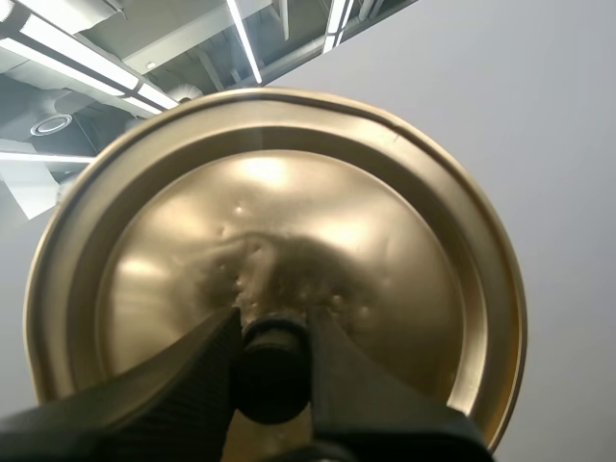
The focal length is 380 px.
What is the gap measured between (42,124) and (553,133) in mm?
3012

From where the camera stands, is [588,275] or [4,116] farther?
[4,116]

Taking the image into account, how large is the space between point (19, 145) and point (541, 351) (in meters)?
3.019

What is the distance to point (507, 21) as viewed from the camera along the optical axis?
1.160 feet

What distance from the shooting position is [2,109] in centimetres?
231.0

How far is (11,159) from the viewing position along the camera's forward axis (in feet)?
7.561

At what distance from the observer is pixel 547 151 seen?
0.370 metres

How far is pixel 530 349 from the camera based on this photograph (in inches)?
16.09

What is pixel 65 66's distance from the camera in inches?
73.26

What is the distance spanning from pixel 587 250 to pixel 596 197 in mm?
56

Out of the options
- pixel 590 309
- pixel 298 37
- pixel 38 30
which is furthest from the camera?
pixel 298 37

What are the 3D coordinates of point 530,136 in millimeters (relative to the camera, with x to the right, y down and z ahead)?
(214, -93, 367)

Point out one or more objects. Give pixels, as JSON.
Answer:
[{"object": "lid", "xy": [385, 242]}]

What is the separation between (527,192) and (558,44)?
14.4cm

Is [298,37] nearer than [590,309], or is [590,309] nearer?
[590,309]

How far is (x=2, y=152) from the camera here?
7.357 ft

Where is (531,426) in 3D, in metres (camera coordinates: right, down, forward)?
(0.251, 0.228, 0.428)

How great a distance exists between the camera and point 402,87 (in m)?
0.355
